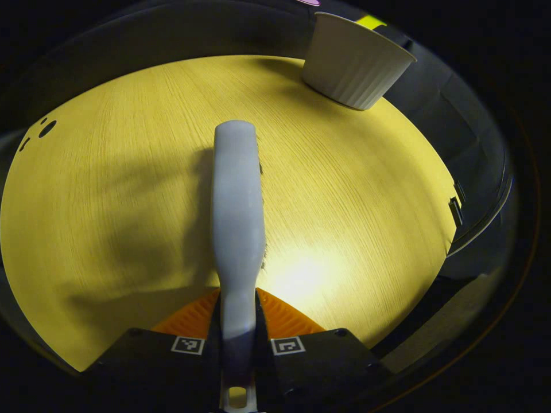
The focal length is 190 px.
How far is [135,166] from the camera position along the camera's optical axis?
0.142 m

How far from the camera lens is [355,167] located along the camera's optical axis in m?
0.221

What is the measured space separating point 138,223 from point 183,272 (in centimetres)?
6.4

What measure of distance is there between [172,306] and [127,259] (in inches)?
2.43

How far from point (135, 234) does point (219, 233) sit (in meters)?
0.086

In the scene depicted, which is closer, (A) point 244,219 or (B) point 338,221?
(A) point 244,219

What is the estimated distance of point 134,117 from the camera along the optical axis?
0.528 feet

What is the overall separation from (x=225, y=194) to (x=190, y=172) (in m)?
0.067

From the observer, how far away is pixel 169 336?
0.052m

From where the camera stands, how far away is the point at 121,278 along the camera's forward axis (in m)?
0.105

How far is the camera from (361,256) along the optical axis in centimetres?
17.7

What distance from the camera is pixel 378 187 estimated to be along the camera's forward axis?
0.221 metres

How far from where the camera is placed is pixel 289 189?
18.1 cm

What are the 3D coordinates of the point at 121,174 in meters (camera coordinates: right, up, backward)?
(-0.152, 0.039, -0.135)

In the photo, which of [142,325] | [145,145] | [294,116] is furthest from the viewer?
[294,116]

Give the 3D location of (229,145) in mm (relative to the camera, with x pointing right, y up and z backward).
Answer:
(-33, 53, -128)

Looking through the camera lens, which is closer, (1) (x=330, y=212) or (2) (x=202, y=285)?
(2) (x=202, y=285)
